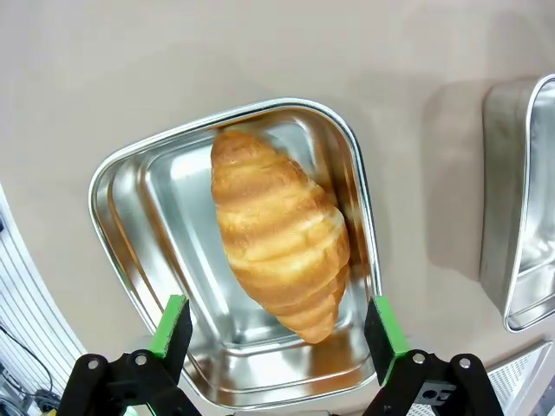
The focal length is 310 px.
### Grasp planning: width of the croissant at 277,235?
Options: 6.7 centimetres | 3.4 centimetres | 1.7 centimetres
6.7 centimetres

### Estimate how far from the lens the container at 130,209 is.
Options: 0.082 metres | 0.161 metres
0.161 metres

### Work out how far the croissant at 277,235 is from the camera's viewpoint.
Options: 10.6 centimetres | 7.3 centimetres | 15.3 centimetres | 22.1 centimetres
15.3 centimetres

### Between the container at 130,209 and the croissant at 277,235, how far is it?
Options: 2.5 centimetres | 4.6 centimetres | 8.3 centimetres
8.3 centimetres

